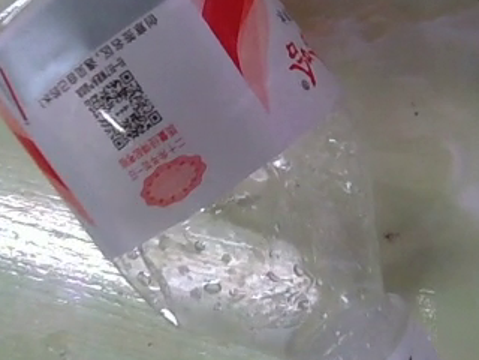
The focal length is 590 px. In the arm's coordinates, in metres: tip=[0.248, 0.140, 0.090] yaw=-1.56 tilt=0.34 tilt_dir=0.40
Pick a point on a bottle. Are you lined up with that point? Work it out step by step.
Bottle: pixel (117, 27)
Spot straight below the gripper: (294, 200)
Gap right in the picture ≈ -0.026 m
Gap up in the picture ≈ 0.050 m
Picture right, in the arm's axes = (cos(yaw), sin(yaw)) = (cos(-1.56), sin(-1.56)) = (0.011, -1.000)
Picture up, in the arm's axes = (-sin(yaw), cos(yaw)) = (1.000, 0.011)
Move = gap right × picture right + gap up × picture up = -0.026 × (0.011, -1.000) + 0.050 × (1.000, 0.011) = (0.050, 0.027) m
Target = tip + move = (0.248, 0.140) + (0.050, 0.027) = (0.298, 0.167) m
Distance to move = √(0.050² + 0.027²) = 0.057 m
Lined up (within 0.02 m)? 0.057 ≥ 0.02, so no
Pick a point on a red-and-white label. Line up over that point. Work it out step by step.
Red-and-white label: pixel (160, 77)
Spot straight below the gripper: (294, 200)
Gap right in the picture ≈ -0.019 m
Gap up in the picture ≈ 0.041 m
Picture right, in the arm's axes = (cos(yaw), sin(yaw)) = (cos(-1.56), sin(-1.56)) = (0.011, -1.000)
Picture up, in the arm's axes = (-sin(yaw), cos(yaw)) = (1.000, 0.011)
Move = gap right × picture right + gap up × picture up = -0.019 × (0.011, -1.000) + 0.041 × (1.000, 0.011) = (0.041, 0.019) m
Target = tip + move = (0.248, 0.140) + (0.041, 0.019) = (0.289, 0.159) m
Distance to move = √(0.041² + 0.019²) = 0.045 m
Lined up before the move (within 0.02 m)? 0.045 ≥ 0.02, so no
